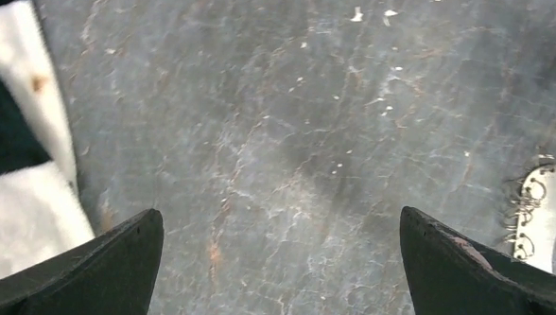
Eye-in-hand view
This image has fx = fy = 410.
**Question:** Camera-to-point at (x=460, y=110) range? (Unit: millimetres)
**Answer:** Its depth is about 323 millimeters.

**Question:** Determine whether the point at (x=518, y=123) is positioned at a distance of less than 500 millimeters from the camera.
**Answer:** Yes

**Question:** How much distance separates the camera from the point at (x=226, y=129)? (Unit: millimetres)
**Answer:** Somewhere near 338 millimeters.

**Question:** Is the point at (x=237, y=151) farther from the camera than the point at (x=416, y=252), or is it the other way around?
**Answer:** The farther one is the point at (x=237, y=151).

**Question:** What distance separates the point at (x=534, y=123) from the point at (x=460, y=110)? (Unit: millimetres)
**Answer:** That's roughly 60 millimeters.

